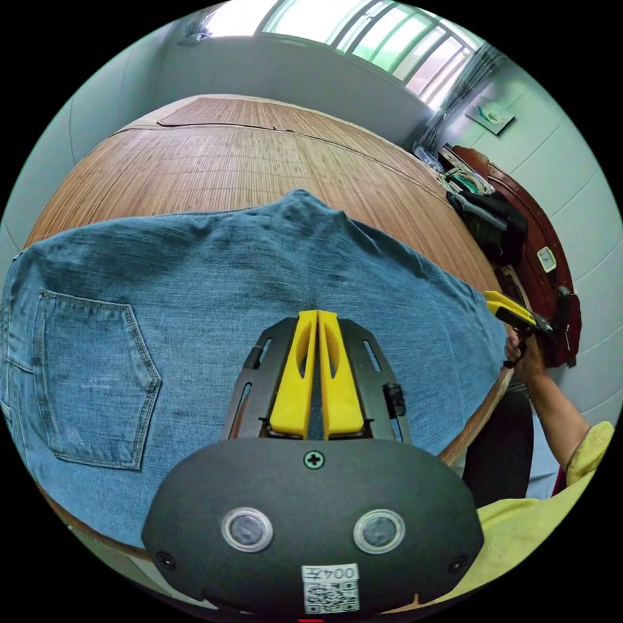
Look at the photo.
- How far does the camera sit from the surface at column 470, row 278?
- I'd estimate 0.365 meters.
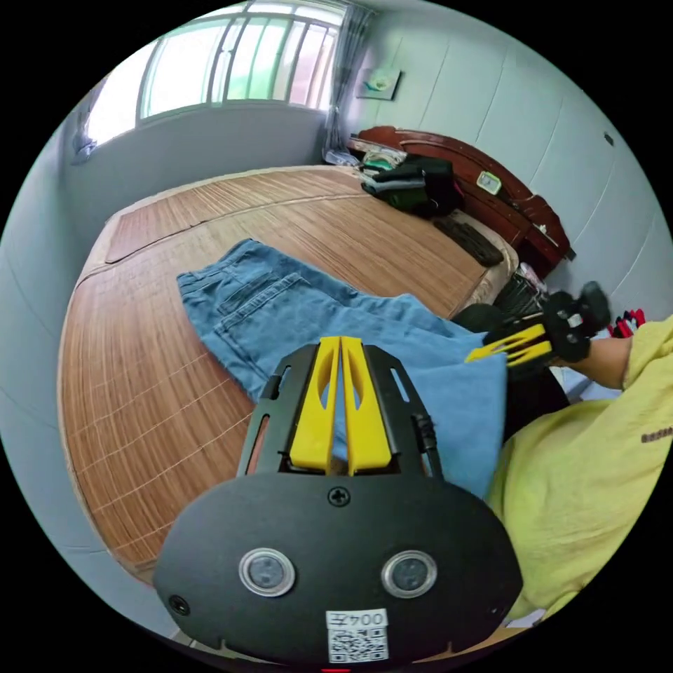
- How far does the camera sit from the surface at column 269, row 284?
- I'd estimate 0.349 meters.
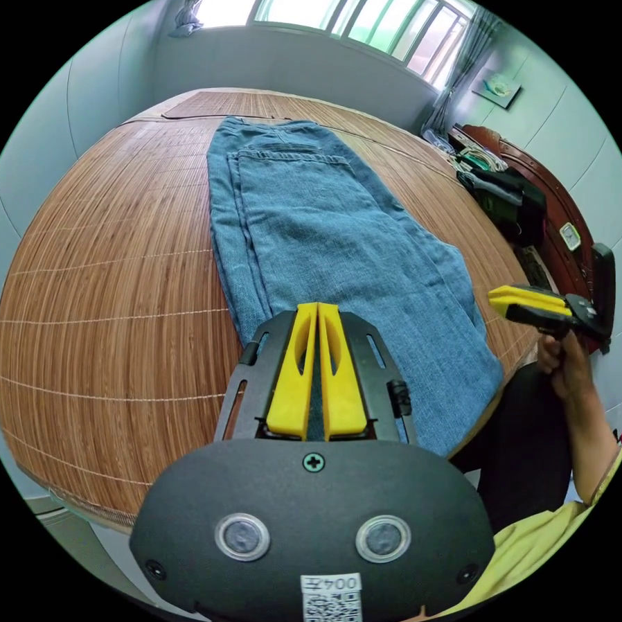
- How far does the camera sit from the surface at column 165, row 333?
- I'd estimate 0.121 meters.
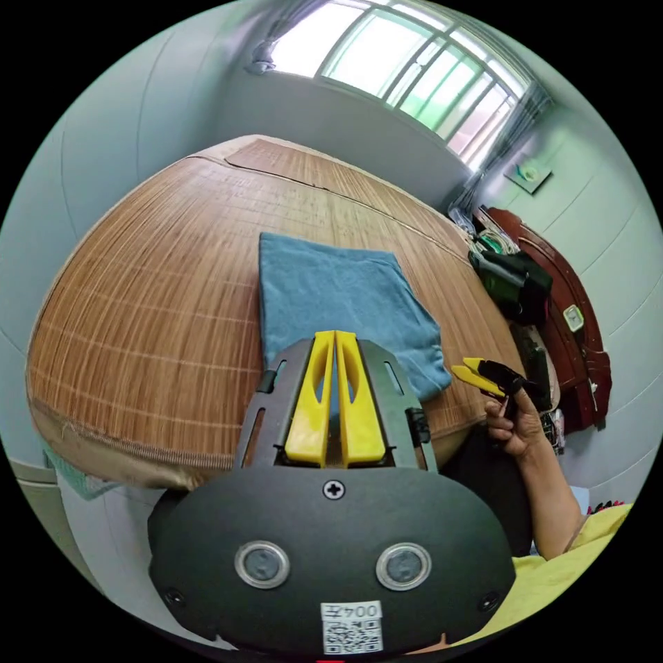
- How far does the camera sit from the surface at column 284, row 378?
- I'd estimate 0.086 meters.
